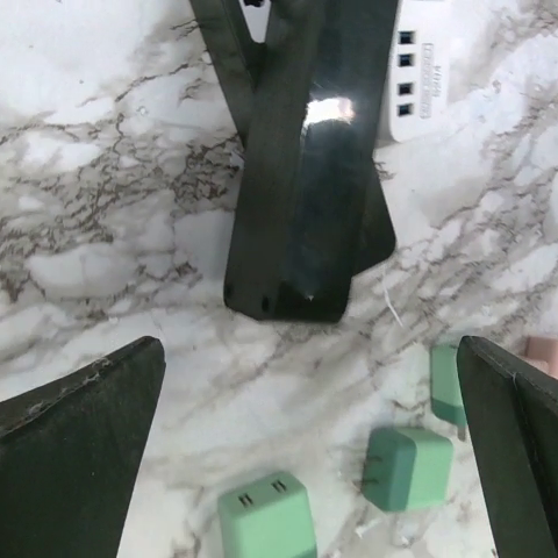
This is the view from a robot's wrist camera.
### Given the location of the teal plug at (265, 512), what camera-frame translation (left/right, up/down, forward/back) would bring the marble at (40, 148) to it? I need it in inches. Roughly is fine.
3 inches right, then 6 inches down, then 2 inches forward

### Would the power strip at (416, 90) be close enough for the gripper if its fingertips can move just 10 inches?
yep

